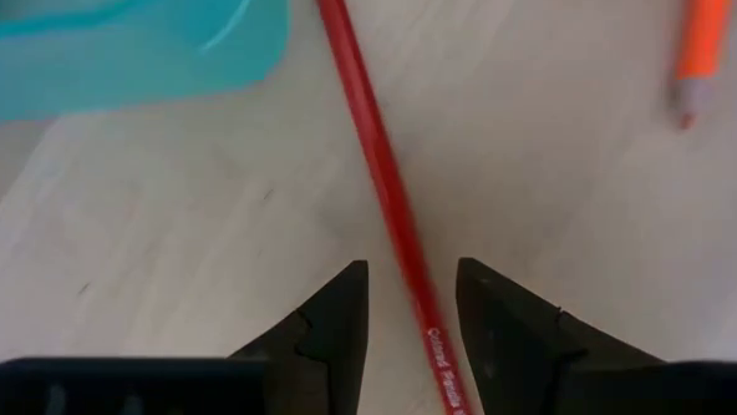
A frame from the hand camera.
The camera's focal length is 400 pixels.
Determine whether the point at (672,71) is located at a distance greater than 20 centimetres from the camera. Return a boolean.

false

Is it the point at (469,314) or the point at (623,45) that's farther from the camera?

the point at (623,45)

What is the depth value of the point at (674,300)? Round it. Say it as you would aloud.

twelve centimetres

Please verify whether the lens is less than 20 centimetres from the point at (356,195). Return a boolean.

true

